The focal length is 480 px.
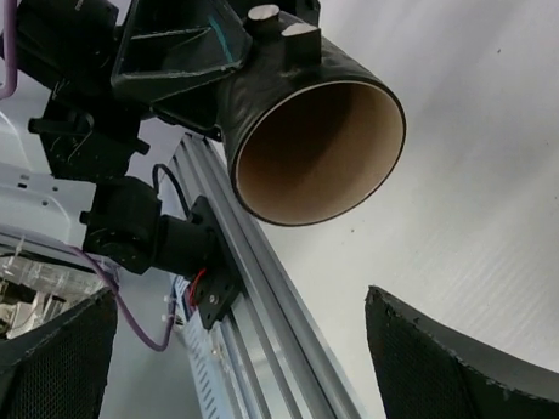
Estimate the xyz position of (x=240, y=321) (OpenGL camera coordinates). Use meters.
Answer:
(-0.039, -0.109, -0.457)

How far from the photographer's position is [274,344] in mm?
398

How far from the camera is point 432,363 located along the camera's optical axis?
0.10 m

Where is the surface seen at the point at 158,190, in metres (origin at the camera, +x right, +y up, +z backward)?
(-0.211, 0.033, -0.815)

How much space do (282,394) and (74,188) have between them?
0.909 ft

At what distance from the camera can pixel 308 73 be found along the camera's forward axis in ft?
0.52

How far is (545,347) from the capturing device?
0.22 metres

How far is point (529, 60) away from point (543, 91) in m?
0.03

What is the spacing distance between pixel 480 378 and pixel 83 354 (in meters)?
0.09

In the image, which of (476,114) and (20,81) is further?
(20,81)

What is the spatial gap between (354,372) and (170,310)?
1.137 ft

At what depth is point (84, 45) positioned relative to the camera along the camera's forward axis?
0.29 metres

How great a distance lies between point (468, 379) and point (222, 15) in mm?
165

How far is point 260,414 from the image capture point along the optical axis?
0.38 m

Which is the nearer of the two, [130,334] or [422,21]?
[422,21]

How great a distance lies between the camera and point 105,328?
5.26 inches

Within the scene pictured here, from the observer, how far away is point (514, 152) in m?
0.27

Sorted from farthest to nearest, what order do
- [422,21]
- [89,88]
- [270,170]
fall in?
[422,21] > [89,88] > [270,170]

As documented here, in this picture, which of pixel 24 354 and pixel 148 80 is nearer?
pixel 24 354

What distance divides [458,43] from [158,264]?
354 millimetres

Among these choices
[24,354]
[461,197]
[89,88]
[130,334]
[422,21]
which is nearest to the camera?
[24,354]

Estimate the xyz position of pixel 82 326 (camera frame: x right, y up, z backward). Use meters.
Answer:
(-0.050, -0.029, -0.115)

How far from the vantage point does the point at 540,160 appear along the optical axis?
0.853 ft
